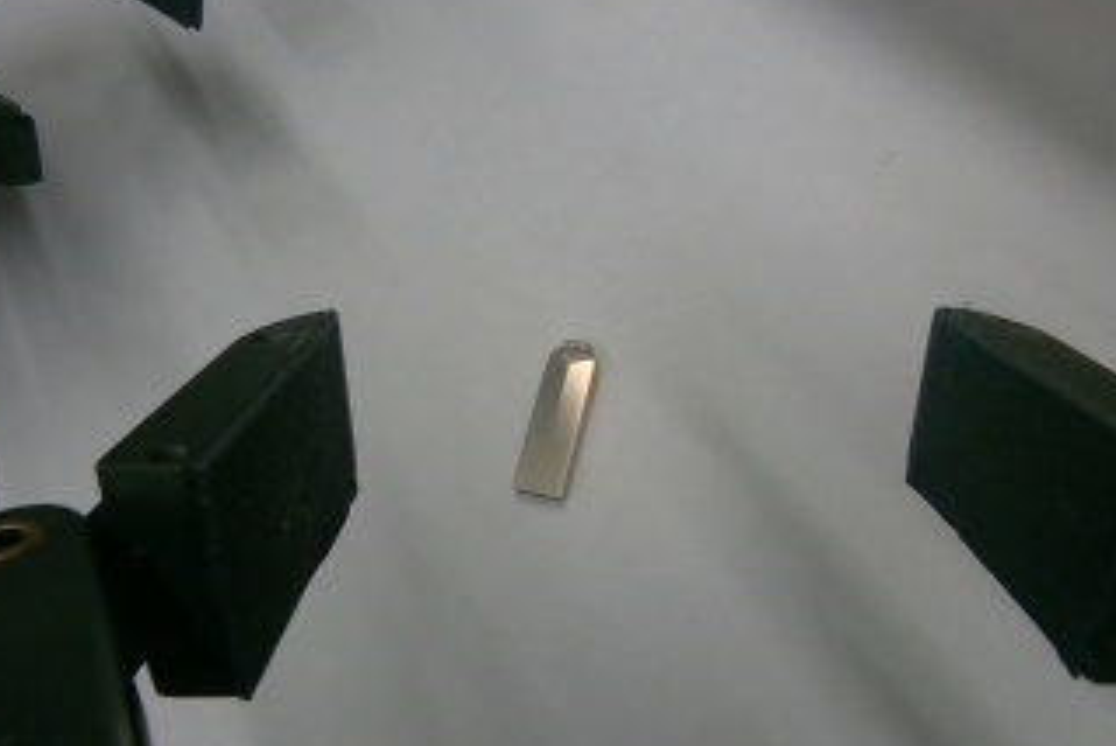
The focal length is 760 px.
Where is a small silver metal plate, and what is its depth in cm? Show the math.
Location: (568, 383)
Edge pixels: (537, 496), (578, 343)
Size in pixels = √((578 - 537)² + (496 - 343)²) = 158 px
Real size ≈ 3.8 cm
Distance from the camera = focal length · real size / size in pixels = 760 · 3.8 / 158 = 18.3 cm
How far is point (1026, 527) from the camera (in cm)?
8.3
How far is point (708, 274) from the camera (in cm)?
18.8
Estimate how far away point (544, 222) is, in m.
0.208
